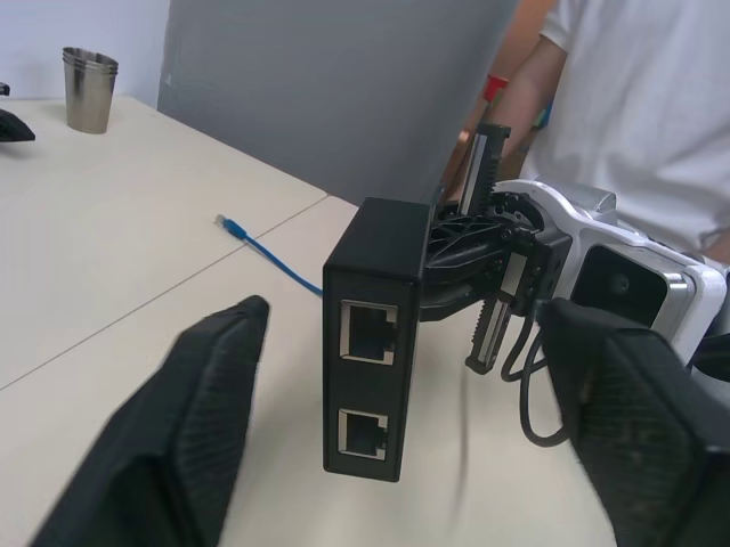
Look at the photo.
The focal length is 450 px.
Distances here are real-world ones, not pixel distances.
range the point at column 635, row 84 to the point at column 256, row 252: 65.0 centimeters
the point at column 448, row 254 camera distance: 18.2 centimeters
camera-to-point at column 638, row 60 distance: 70.1 centimeters
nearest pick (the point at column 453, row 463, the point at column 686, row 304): the point at column 686, row 304
